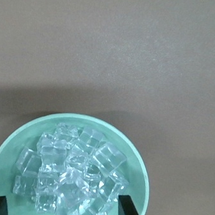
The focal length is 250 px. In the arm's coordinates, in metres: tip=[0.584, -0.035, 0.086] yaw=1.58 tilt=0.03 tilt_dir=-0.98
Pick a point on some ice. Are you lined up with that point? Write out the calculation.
Ice: at (69, 174)
Spot straight below the gripper: (68, 166)
Offset right in the image ≈ 0.000 m
Offset up in the image ≈ -0.008 m
Image right, in the arm's axes = (cos(yaw), sin(yaw)) = (cos(1.58), sin(1.58)) = (-0.009, 1.000)
Image up, in the arm's axes = (-sin(yaw), cos(yaw)) = (-1.000, -0.009)
Move = offset right · image right + offset up · image up = 0.000 · (-0.009, 1.000) + (-0.008) · (-1.000, -0.009) = (0.008, 0.000) m
New position = tip + move = (0.584, -0.035) + (0.008, 0.000) = (0.592, -0.035) m
Distance to move = √(0.008² + 0.000²) = 0.008 m
Lined up (within 0.02 m)? 0.008 < 0.02, so yes
